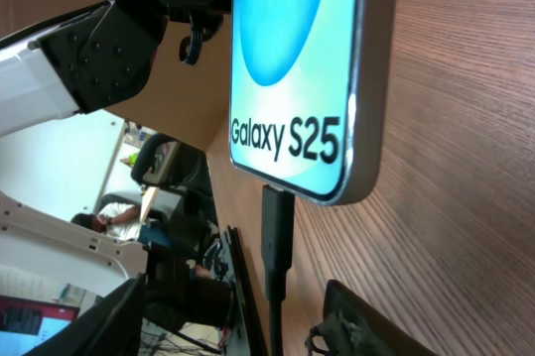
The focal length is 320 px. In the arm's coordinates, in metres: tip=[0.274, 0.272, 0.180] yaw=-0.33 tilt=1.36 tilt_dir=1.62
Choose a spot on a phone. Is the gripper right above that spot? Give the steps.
Phone: pixel (313, 43)
Spot straight below the gripper: (268, 302)
Error right in the picture ≈ 0.064 m
Error up in the picture ≈ 0.023 m
Picture right, in the arm's axes = (cos(yaw), sin(yaw)) = (cos(-0.33), sin(-0.33)) = (0.946, -0.324)
Picture up, in the arm's axes = (-sin(yaw), cos(yaw)) = (0.324, 0.946)
Move = error right * picture right + error up * picture up = 0.064 * (0.946, -0.324) + 0.023 * (0.324, 0.946) = (0.068, 0.001) m
New position = tip + move = (0.274, 0.272) + (0.068, 0.001) = (0.342, 0.273) m
Distance to move = sqrt(0.068^2 + 0.001^2) = 0.068 m
Lined up (within 0.02 m)? 0.068 >= 0.02, so no
